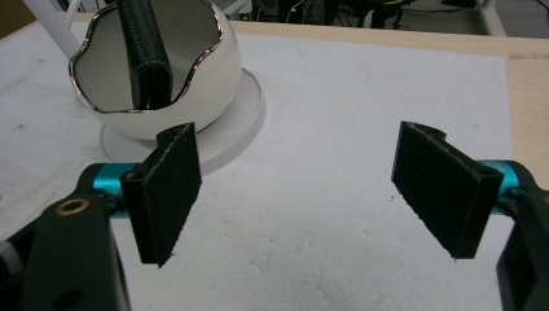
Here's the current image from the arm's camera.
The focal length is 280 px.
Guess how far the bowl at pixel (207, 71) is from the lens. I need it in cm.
approx. 20.1 cm
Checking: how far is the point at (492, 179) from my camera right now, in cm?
approx. 6.9 cm
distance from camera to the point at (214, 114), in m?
approx. 0.234 m
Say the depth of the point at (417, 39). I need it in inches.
approx. 14.2 in
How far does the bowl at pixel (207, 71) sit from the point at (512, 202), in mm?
approx. 183 mm
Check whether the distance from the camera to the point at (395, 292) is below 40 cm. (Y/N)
Y
